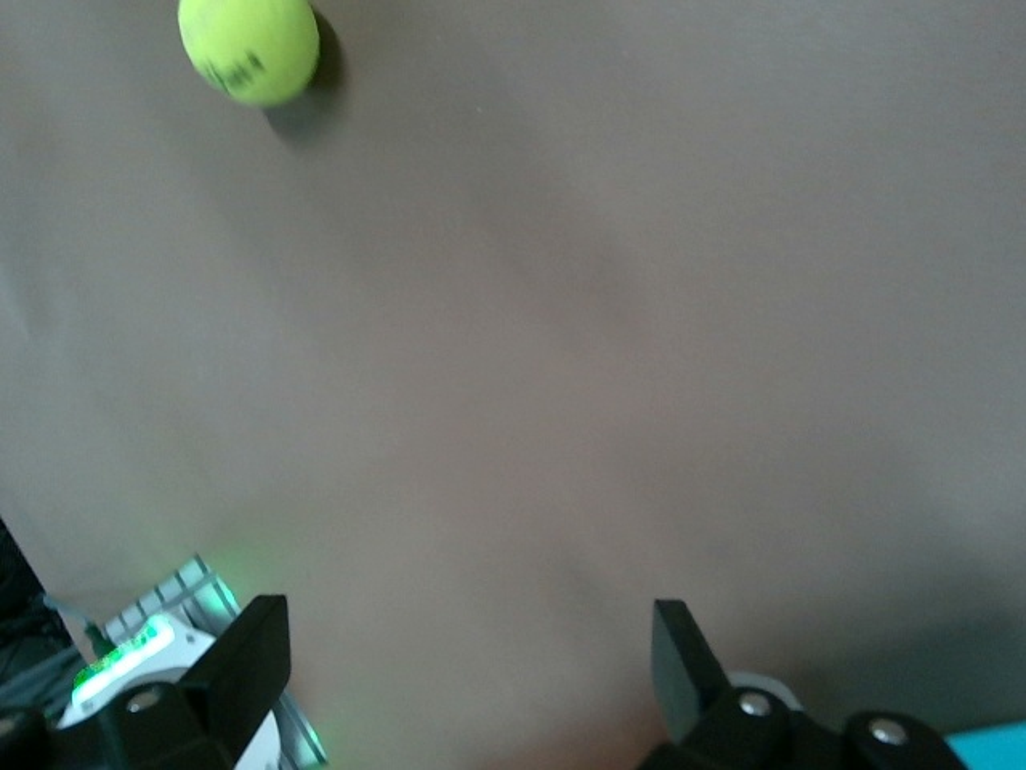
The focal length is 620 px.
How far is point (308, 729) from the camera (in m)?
0.47
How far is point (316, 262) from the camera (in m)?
0.36
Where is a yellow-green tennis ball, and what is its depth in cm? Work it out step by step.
Pixel: (254, 48)
Opposite edges: (186, 52), (318, 52)
Span in the image = 318 − 186 = 132 px
Real span ≈ 5.9 cm
Depth = focal length × real span / span in the image = 620 × 5.9 / 132 = 27.7 cm
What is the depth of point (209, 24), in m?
0.27
